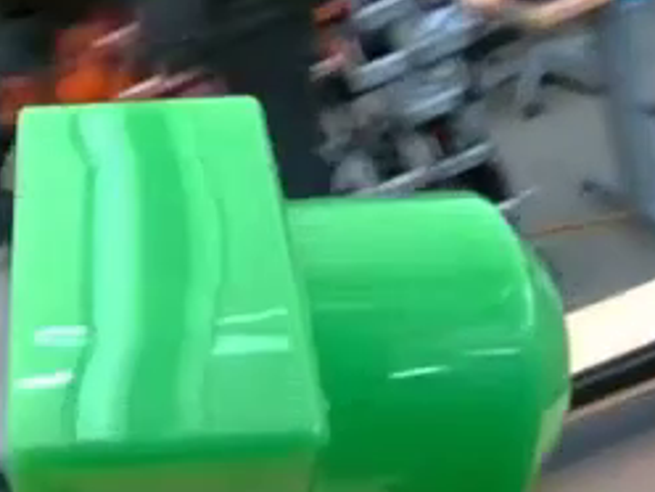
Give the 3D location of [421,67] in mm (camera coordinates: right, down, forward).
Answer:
(206, -415, 2154)

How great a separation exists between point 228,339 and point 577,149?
3305 mm

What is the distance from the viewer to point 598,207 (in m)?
2.771

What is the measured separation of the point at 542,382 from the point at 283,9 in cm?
21.5

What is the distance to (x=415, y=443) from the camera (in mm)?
63

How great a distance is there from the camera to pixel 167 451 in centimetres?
4.9

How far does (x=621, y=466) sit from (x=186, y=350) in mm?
651

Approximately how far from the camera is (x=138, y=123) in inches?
2.42

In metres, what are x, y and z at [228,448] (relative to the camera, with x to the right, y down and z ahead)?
(-0.006, 0.012, 0.049)

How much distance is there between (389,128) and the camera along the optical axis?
223.7 centimetres

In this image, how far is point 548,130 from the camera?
137.16 inches

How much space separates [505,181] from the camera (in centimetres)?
236.7

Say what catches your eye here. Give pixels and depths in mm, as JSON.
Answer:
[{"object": "round stud", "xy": [439, 376], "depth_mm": 62}]

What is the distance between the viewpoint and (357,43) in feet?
7.053

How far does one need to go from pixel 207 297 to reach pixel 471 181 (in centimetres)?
230.5
